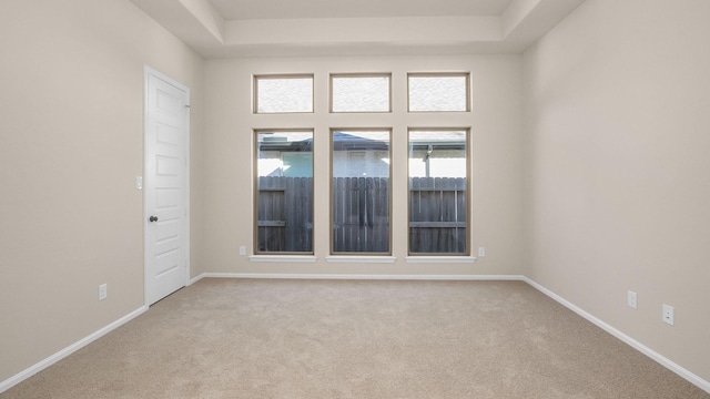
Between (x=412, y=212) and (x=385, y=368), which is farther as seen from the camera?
(x=412, y=212)

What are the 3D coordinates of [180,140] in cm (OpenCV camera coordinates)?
(-204, -69, 387)

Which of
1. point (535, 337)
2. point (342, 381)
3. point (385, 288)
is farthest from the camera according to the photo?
point (385, 288)

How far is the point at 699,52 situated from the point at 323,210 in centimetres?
363

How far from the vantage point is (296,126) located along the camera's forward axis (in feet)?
14.5

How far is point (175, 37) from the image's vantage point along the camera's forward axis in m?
3.80

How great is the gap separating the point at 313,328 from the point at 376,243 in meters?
1.89

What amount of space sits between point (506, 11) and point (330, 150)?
263cm

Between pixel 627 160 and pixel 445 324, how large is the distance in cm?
197

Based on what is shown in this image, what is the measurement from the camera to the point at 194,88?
4.20 metres

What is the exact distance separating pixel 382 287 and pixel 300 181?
5.91 ft

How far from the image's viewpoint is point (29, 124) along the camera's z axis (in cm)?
215

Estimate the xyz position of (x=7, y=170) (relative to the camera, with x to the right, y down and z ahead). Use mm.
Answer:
(-2123, -179, 2021)

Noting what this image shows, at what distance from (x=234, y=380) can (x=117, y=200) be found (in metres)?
1.95

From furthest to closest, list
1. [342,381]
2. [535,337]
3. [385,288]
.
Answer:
1. [385,288]
2. [535,337]
3. [342,381]

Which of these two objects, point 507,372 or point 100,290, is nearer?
point 507,372

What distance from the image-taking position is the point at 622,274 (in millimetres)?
2652

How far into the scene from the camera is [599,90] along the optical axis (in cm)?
291

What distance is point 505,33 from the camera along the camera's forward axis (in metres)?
3.84

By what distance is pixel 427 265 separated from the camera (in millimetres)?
4355

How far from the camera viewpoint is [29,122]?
215 cm

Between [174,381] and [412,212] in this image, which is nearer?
[174,381]

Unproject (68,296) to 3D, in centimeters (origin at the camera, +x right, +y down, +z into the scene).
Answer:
(-210, 71, 243)
